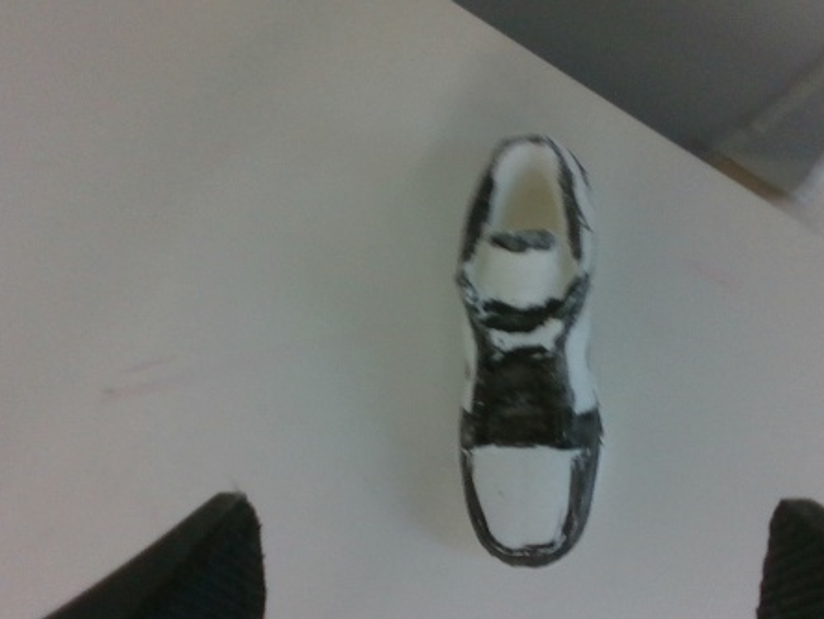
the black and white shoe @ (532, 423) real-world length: 6.3 inches
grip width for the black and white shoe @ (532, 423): 1.8 inches
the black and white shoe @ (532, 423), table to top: 2.9 inches
